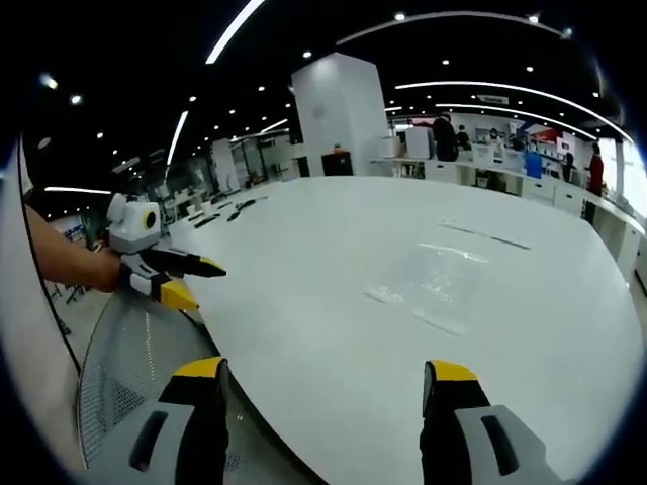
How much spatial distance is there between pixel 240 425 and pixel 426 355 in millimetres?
231

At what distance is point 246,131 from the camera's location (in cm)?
531.4

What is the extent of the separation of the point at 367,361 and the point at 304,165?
3.751 metres

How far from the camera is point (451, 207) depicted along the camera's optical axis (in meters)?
0.619

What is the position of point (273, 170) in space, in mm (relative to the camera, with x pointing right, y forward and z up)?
(-1537, 5899, 2707)

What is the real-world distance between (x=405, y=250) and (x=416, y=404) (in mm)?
325

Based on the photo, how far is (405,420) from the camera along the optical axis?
0.155 m

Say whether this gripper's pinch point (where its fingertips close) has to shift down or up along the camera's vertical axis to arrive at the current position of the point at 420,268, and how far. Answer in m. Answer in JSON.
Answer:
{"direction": "up", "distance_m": 0.040}

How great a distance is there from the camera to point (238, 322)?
321 millimetres

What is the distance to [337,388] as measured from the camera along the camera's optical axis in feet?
0.672

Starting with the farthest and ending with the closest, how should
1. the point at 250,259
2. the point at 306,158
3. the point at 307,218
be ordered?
1. the point at 306,158
2. the point at 307,218
3. the point at 250,259

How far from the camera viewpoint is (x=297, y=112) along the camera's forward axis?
307.1 cm

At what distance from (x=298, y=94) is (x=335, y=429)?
407.2 cm

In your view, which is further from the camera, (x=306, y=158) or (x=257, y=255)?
(x=306, y=158)

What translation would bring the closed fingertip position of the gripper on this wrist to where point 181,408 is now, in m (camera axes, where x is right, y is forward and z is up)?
(-0.065, -0.076, -0.001)

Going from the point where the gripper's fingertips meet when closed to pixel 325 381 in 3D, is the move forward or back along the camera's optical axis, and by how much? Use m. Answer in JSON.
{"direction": "forward", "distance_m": 0.088}

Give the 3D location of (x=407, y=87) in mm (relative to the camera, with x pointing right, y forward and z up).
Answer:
(2101, 3760, 4367)

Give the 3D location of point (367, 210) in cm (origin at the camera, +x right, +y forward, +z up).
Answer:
(14.4, 69.7, 16.7)

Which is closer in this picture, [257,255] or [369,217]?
[257,255]

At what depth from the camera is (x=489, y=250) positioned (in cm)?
37.3

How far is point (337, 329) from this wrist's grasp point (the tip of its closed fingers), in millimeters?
161

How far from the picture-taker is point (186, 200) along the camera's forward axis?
4266 millimetres

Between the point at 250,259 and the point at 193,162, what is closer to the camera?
the point at 250,259

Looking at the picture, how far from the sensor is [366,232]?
0.539m

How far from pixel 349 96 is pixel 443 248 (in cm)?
299.6

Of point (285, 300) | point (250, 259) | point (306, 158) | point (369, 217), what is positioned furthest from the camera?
point (306, 158)

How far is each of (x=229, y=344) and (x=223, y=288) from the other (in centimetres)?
16.7
